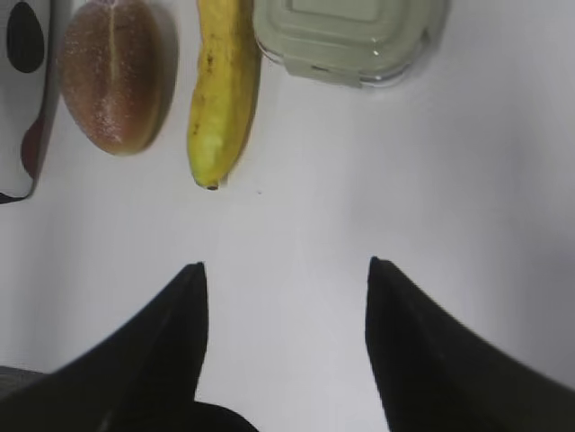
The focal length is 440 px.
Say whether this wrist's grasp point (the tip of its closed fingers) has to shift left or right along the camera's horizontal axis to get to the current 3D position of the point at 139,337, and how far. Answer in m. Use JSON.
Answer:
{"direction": "left", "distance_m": 0.026}

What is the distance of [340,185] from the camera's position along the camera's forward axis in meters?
0.292

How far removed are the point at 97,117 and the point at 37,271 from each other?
14.5 cm

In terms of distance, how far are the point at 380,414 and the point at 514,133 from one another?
0.186 m

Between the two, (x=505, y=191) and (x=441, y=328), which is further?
(x=505, y=191)

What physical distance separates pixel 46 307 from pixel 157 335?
0.319 m

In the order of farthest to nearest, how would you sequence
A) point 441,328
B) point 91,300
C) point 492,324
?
point 91,300
point 492,324
point 441,328

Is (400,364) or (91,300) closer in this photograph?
(400,364)

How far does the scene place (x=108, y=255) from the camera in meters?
0.338

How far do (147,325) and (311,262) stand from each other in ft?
0.689

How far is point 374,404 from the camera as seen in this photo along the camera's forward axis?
10.52 inches

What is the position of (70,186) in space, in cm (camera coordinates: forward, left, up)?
(35.8, 17.6, 1.0)

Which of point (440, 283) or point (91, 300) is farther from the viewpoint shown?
point (91, 300)

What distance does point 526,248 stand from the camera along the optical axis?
0.836ft

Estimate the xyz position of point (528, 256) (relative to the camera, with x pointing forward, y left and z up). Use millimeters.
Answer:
(254, -137, -33)

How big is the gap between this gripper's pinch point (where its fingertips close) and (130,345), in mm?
50

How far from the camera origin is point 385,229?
0.916 ft

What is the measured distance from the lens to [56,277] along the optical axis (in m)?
0.349

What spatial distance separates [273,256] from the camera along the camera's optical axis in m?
0.299

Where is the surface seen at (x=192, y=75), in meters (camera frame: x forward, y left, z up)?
(0.338, 0.074, 0.095)

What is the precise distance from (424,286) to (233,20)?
210 mm

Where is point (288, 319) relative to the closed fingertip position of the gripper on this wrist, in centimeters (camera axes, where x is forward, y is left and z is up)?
(16.9, -0.1, -5.3)

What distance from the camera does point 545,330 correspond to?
0.807ft

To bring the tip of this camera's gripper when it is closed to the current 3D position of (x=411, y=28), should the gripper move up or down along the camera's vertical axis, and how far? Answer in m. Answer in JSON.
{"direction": "up", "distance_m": 0.116}

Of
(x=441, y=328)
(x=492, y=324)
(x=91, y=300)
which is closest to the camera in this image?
(x=441, y=328)

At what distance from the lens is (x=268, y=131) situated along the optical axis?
31.3cm

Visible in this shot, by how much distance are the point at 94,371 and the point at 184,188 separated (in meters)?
0.262
